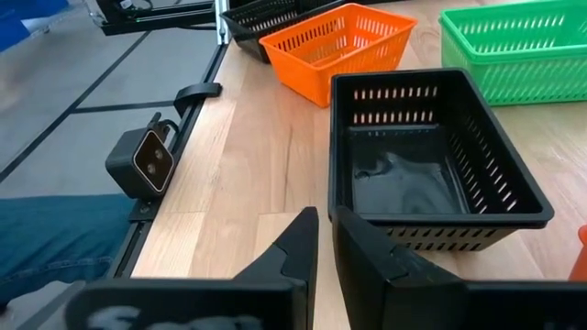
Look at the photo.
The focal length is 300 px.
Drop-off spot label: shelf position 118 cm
What's farther from the viewpoint: point (80, 303) or the black basket at (431, 157)? black basket at (431, 157)
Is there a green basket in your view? Yes, there is.
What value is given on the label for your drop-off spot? 118 cm
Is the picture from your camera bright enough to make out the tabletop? Yes, the scene is well lit and the wooden tabletop shows clearly.
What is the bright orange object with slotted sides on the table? It is an orange plastic basket.
